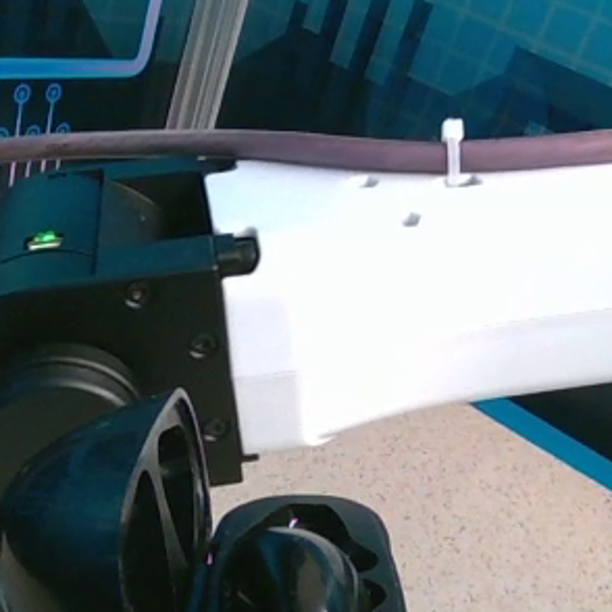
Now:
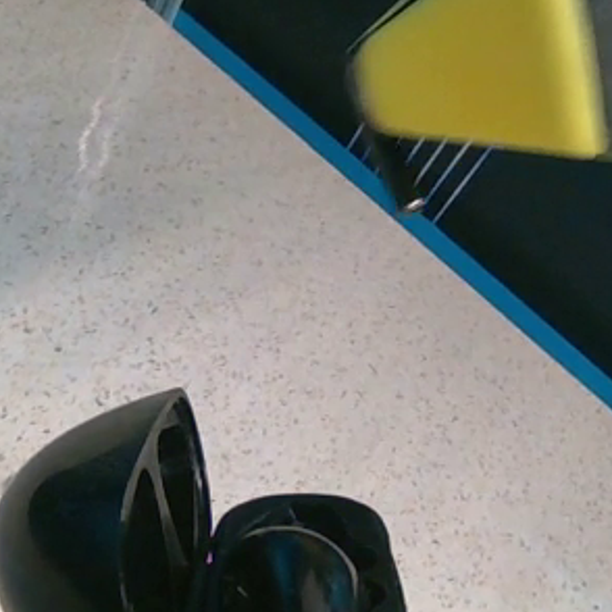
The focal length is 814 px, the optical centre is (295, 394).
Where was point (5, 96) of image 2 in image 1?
hidden
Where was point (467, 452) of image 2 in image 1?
[475, 558]
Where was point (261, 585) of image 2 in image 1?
on the gripper
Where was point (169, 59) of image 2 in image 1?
hidden
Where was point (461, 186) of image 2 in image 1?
hidden
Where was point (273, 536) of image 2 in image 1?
on the gripper
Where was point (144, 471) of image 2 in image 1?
on the gripper
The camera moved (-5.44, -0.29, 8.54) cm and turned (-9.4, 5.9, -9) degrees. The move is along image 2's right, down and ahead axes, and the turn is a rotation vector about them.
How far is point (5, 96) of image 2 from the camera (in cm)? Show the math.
Match in image 1: hidden, so can't triangulate
Depth ≈ 53.5 cm
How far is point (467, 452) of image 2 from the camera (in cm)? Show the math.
Match in image 1: (475, 558)
Lens distortion: small
Corrected for the turn = (475, 558) rotated by (9.4, -5.9, 9) degrees = (370, 440)
Shift in x = 370 − 467 = -97 px
Pixels from centre = 370 − 295 = 75 px
Depth = (focal length × move right − pixels from centre × move ahead) ÷ shift = (814 × (-5.44) − 75 × 8.54) ÷ (-97) = (-4428.16 − 640.5) ÷ (-97) = -5068.66 ÷ (-97) = 52.3 cm
